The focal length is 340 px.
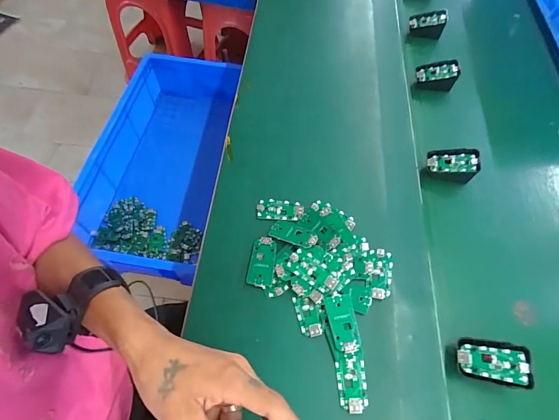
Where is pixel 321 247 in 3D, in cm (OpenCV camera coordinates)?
(5.4, 4.8, 43.5)

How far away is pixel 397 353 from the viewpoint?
0.379 metres

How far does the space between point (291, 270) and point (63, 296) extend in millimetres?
241

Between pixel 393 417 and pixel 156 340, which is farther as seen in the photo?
pixel 393 417

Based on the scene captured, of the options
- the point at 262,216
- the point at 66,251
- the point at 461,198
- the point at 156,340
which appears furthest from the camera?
the point at 461,198

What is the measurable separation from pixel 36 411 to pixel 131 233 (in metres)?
0.567

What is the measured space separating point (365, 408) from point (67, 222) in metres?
0.374

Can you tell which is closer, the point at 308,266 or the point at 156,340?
the point at 156,340

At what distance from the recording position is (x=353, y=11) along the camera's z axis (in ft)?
2.328

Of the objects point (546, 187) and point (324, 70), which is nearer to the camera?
point (546, 187)

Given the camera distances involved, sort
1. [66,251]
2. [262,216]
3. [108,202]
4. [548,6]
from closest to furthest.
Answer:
[66,251]
[262,216]
[548,6]
[108,202]

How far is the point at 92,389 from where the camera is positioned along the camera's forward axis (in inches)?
15.70

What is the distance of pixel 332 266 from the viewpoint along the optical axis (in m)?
0.418

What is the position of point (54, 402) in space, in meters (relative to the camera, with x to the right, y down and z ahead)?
(-0.235, 0.201, 0.351)

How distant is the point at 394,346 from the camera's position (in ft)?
1.255

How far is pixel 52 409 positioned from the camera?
348 mm

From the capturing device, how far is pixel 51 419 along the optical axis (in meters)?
0.346

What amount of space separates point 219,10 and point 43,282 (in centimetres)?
117.1

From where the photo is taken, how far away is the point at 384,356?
0.378m

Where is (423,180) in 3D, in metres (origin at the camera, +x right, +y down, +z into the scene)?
(0.225, -0.045, 0.525)

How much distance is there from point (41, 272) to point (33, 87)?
1820 millimetres

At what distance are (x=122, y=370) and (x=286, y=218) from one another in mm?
296

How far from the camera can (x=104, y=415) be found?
0.407 m
